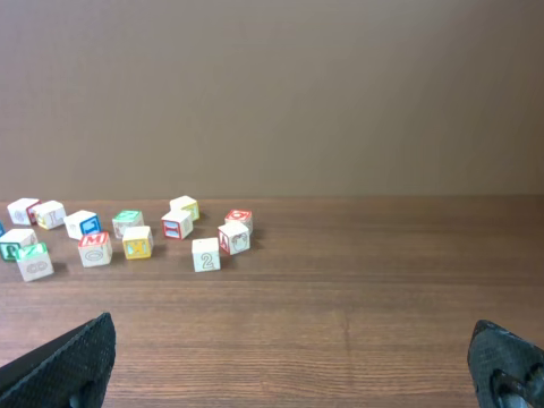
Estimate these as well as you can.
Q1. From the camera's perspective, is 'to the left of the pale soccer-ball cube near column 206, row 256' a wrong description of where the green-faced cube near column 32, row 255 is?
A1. No.

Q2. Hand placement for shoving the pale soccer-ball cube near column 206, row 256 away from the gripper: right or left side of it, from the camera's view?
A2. Right.

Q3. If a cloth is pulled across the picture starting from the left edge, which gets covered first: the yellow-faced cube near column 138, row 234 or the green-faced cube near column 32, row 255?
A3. The green-faced cube.

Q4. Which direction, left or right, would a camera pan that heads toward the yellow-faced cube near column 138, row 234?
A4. Left.

